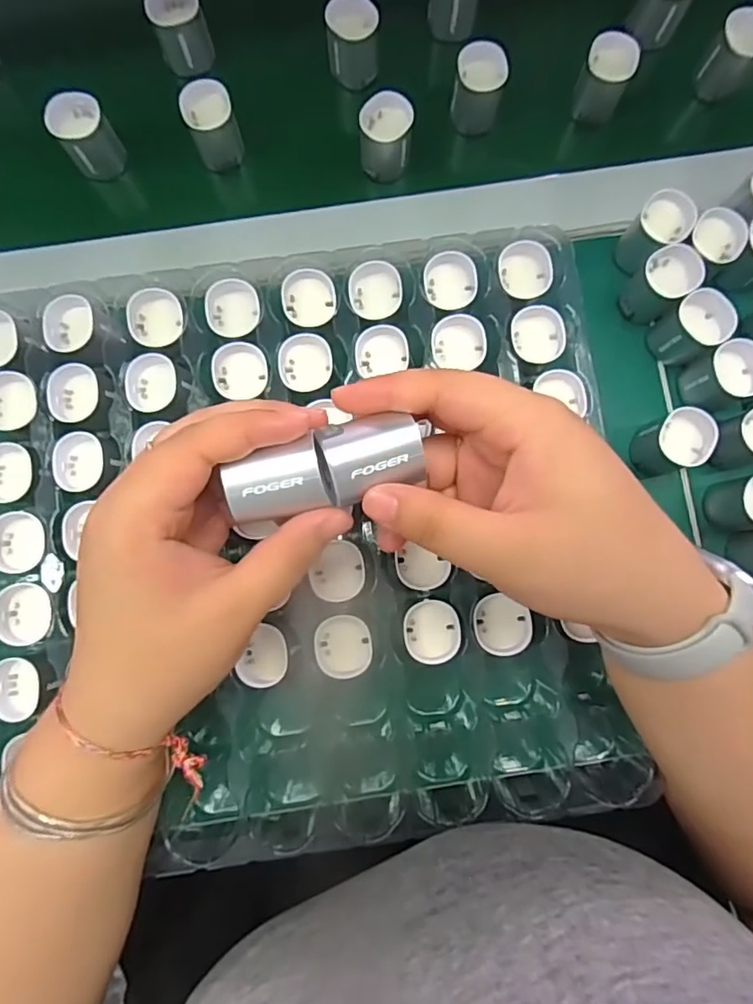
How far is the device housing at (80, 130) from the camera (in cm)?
33.1
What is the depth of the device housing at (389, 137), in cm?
33.0
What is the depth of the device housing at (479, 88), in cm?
33.7
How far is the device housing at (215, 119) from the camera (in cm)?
33.5
